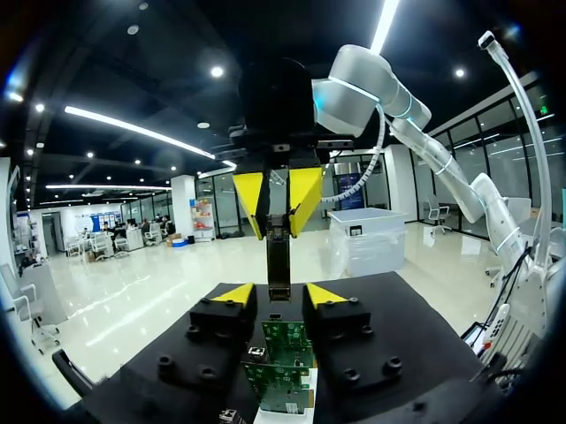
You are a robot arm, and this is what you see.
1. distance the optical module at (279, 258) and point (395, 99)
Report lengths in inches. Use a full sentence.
Measured point to point, the optical module at (279, 258) and point (395, 99) are 17 in apart.
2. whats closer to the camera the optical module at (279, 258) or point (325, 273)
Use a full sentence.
Looking at the optical module at (279, 258) and point (325, 273), the camera sits closer to the optical module at (279, 258).
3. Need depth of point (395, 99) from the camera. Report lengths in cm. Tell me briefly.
The range from the camera to point (395, 99) is 30 cm.
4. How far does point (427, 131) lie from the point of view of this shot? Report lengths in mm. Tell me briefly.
The z-distance from the camera to point (427, 131) is 3414 mm.
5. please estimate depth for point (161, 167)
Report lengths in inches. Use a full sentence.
Seen from the camera, point (161, 167) lies at a depth of 178 in.
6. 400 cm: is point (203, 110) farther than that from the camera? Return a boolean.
false
